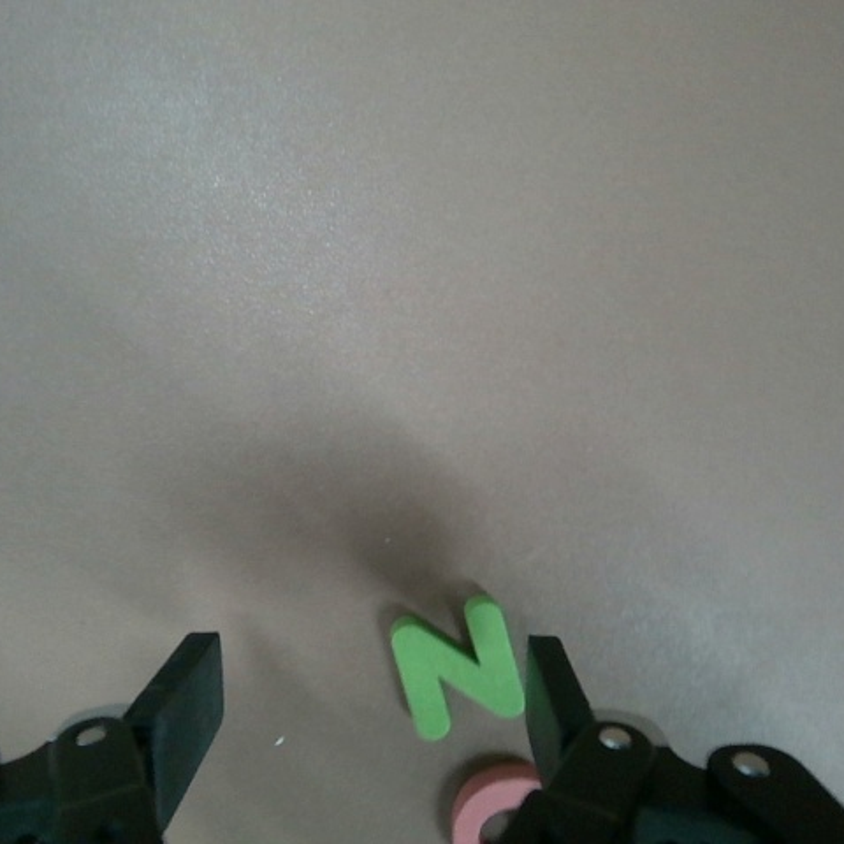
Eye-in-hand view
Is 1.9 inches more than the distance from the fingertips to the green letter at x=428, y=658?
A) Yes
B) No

A

